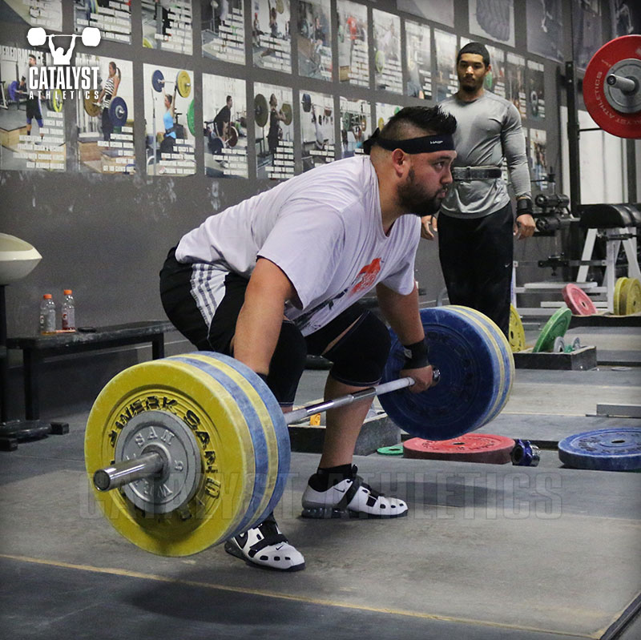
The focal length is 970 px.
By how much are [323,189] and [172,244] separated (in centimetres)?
271

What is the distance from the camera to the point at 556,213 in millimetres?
7902

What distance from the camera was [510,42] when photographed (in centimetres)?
804

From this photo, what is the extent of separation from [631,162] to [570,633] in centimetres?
1051

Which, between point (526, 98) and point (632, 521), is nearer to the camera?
point (632, 521)

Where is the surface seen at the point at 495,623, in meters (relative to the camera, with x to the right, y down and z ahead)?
(0.30, 0.52, 1.64)

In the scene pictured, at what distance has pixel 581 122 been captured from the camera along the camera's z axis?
1004cm

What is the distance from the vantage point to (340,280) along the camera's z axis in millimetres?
2031

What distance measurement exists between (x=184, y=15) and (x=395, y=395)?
8.55ft

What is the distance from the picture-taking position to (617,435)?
3.04 meters

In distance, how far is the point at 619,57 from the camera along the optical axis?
336 cm

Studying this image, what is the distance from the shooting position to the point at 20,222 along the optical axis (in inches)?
148

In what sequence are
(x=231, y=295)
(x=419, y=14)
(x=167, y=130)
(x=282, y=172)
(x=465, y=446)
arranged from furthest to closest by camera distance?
(x=419, y=14) → (x=282, y=172) → (x=167, y=130) → (x=465, y=446) → (x=231, y=295)

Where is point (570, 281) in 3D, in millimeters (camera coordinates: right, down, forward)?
(2369, -365, 9164)

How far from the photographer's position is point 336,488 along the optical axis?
7.64ft

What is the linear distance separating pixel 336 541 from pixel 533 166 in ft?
23.3

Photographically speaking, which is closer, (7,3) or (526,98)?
(7,3)

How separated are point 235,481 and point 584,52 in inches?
346

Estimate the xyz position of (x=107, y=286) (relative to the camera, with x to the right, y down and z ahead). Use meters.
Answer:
(-0.93, -0.15, 4.21)

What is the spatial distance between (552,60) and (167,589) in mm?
8079

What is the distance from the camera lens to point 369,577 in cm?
191

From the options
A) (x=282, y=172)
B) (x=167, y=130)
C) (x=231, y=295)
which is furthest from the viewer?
(x=282, y=172)

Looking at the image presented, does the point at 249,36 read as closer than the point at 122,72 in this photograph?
No
